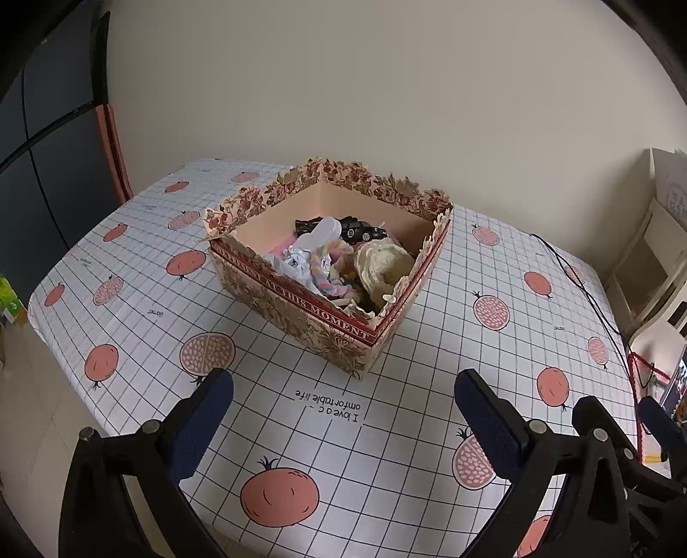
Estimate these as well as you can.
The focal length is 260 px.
Given the floral cardboard box seen at (300, 309) and the surface at (272, 230), the farther one from the lens is the surface at (272, 230).
Given the surface at (454, 201) and the black toy car seen at (361, 230), the farther one from the lens is the surface at (454, 201).
Given the table seen at (142, 301) and the surface at (373, 92), the farther one from the lens is the surface at (373, 92).
Given the surface at (461, 335) and the surface at (512, 114), the farther one from the lens is the surface at (512, 114).
The camera is separated from the surface at (328, 444) by 219 millimetres.
